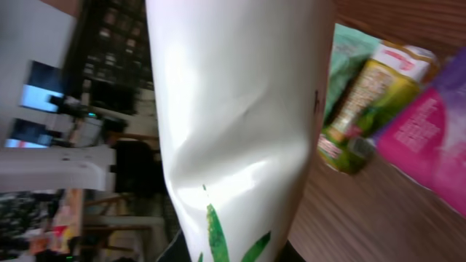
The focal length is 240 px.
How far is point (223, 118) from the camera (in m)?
0.065
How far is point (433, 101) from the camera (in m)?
0.177
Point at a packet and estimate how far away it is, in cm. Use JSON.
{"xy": [400, 65], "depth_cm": 21.3}
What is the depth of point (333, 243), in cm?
7.0
